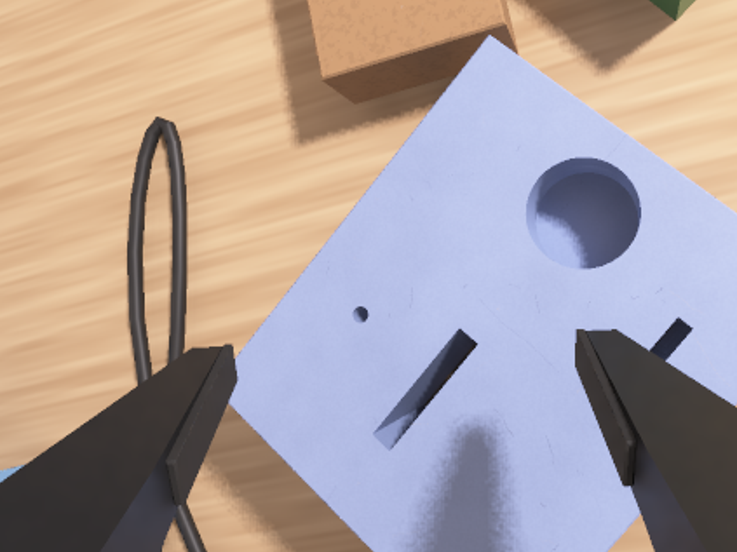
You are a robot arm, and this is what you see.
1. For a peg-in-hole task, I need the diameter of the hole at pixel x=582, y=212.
about 30 millimetres
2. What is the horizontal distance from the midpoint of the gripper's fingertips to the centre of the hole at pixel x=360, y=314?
about 30 millimetres
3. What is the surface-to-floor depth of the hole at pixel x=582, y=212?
about 25 millimetres
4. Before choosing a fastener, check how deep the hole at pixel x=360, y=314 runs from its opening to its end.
about 7 millimetres
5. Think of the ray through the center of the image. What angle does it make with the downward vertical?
about 20 deg
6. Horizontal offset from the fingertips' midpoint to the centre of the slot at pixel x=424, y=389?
about 18 millimetres
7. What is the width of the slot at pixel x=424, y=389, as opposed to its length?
about 7 millimetres
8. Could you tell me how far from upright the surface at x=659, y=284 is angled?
about 90 deg
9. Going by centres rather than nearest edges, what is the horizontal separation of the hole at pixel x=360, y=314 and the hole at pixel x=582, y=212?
about 67 millimetres
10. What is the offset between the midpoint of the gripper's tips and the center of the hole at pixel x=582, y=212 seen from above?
about 46 millimetres
